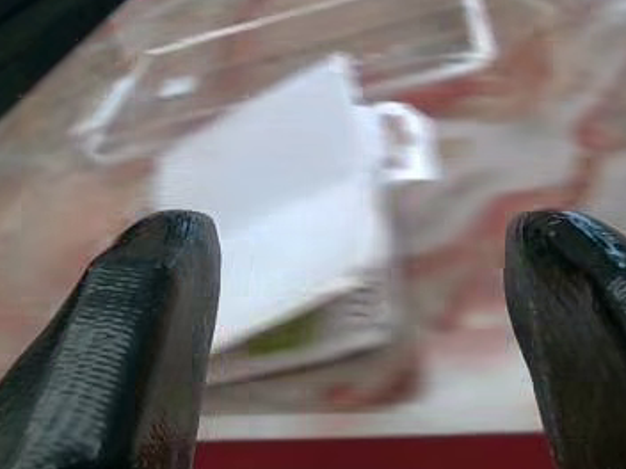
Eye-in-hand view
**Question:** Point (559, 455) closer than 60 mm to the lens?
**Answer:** no

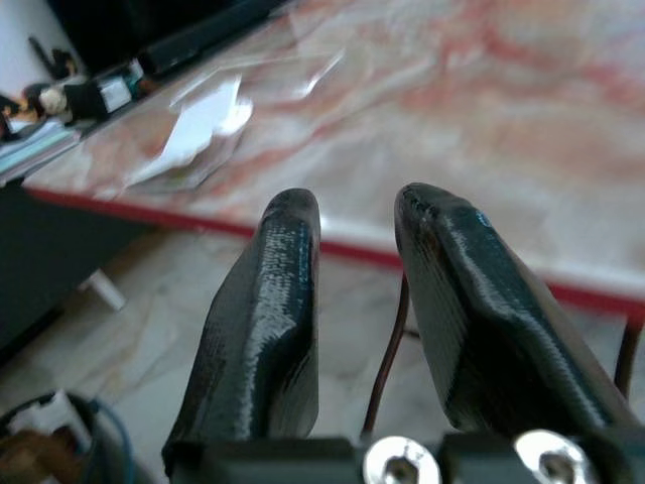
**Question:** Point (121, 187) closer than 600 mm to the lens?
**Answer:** yes

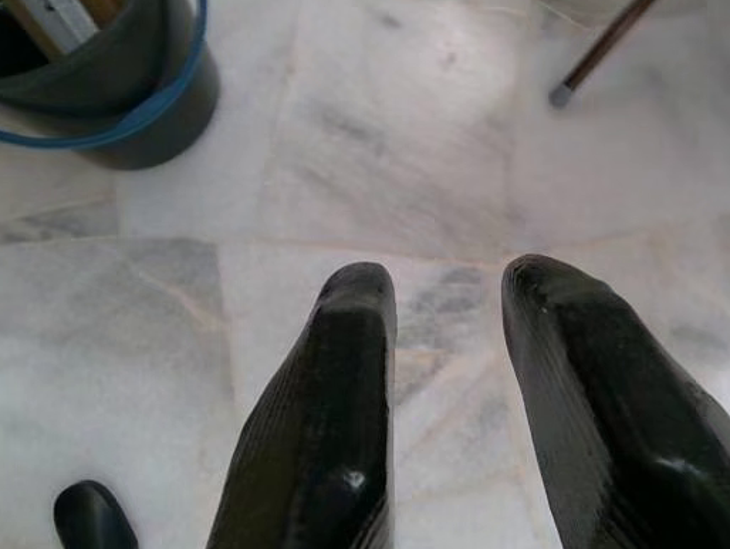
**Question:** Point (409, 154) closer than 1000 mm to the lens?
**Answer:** yes

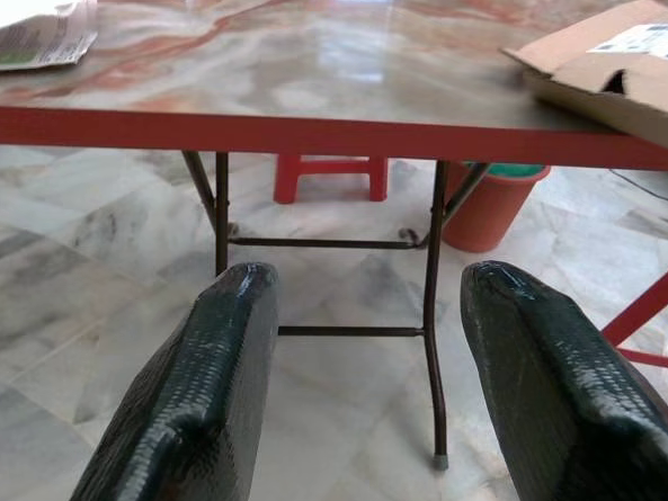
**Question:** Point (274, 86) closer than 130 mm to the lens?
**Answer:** no

